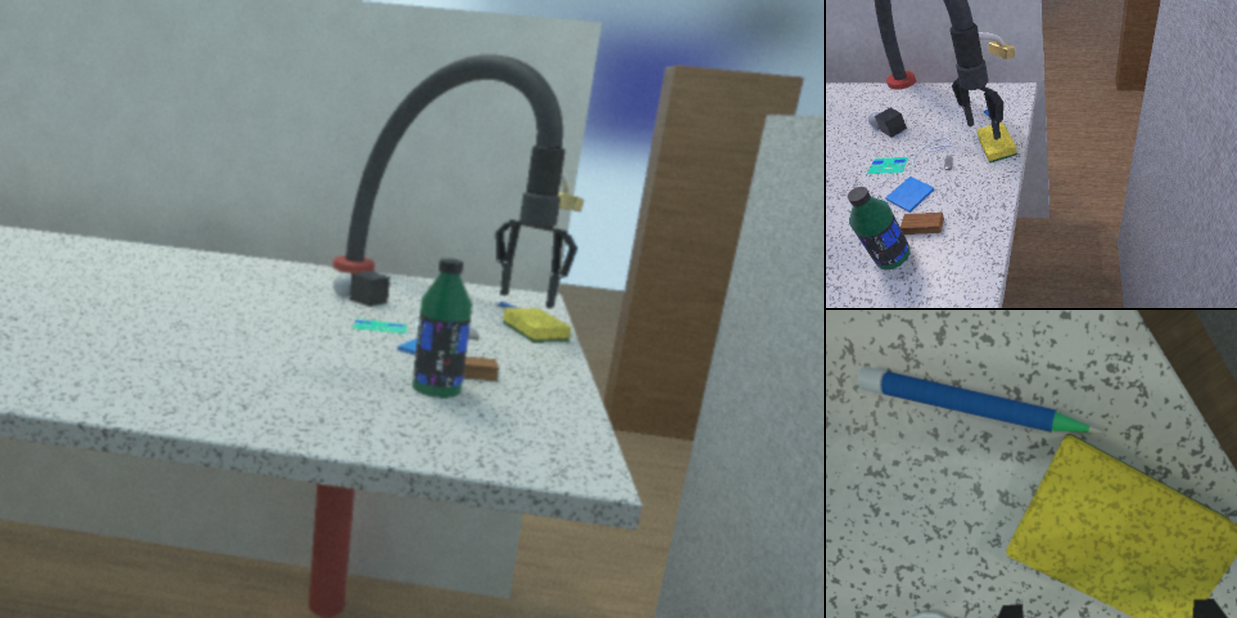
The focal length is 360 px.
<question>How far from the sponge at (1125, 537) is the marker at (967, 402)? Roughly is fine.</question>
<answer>Roughly 107 millimetres.</answer>
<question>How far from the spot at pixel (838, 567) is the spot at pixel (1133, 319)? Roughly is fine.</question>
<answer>Roughly 226 millimetres.</answer>
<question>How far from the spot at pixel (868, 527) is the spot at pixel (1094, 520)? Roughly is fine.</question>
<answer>Roughly 138 millimetres.</answer>
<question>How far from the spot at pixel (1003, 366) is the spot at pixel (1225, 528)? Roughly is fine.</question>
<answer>Roughly 143 millimetres.</answer>
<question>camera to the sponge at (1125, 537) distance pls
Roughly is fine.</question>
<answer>That's 178 millimetres.</answer>
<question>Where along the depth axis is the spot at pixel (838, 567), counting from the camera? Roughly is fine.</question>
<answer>That's 234 millimetres.</answer>
